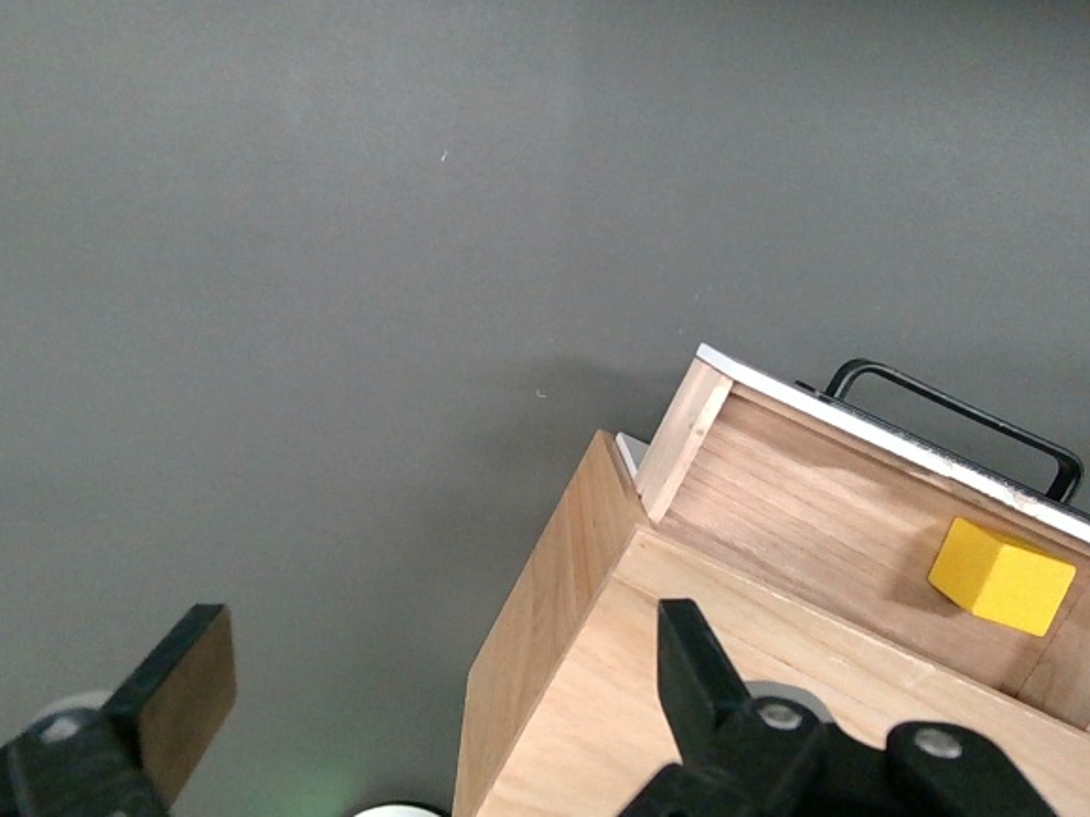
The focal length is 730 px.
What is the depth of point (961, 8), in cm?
53.4
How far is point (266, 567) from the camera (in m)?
0.65
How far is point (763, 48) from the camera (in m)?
0.55
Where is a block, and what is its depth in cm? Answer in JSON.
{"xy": [1000, 576], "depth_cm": 43.8}
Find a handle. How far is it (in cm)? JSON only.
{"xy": [840, 384], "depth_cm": 44.0}
